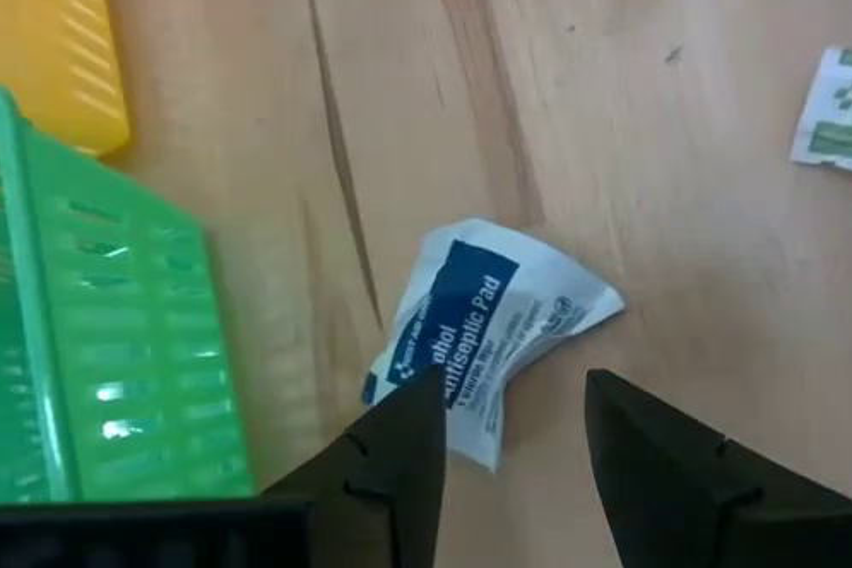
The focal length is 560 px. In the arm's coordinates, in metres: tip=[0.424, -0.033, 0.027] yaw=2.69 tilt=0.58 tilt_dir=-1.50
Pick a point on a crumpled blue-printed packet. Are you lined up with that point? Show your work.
Crumpled blue-printed packet: at (485, 336)
Going straight down, the gripper lands at: (534, 389)
Error right in the image ≈ -0.010 m
Error up in the image ≈ 0.012 m
Image right, in the arm's axes = (cos(yaw), sin(yaw)) = (cos(2.69), sin(2.69)) = (-0.900, 0.436)
Image up, in the arm's axes = (-sin(yaw), cos(yaw)) = (-0.436, -0.900)
Move = error right × image right + error up × image up = -0.010 × (-0.900, 0.436) + 0.012 × (-0.436, -0.900) = (0.004, -0.015) m
Goal = tip + move = (0.424, -0.033) + (0.004, -0.015) = (0.428, -0.048) m
Length of the move = √(0.004² + (-0.015)²) = 0.016 m
Lined up (within 0.02 m)? 0.016 < 0.02, so yes
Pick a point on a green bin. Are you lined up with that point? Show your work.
Green bin: at (38, 324)
Going straight down, the gripper lands at: (534, 389)
Error right in the image ≈ -0.068 m
Error up in the image ≈ 0.012 m
Image right, in the arm's axes = (cos(yaw), sin(yaw)) = (cos(2.69), sin(2.69)) = (-0.900, 0.436)
Image up, in the arm's axes = (-sin(yaw), cos(yaw)) = (-0.436, -0.900)
Move = error right × image right + error up × image up = -0.068 × (-0.900, 0.436) + 0.012 × (-0.436, -0.900) = (0.056, -0.040) m
Goal = tip + move = (0.424, -0.033) + (0.056, -0.040) = (0.480, -0.073) m
Length of the move = √(0.056² + (-0.040)²) = 0.069 m
Lined up (within 0.02 m)? 0.069 ≥ 0.02, so no
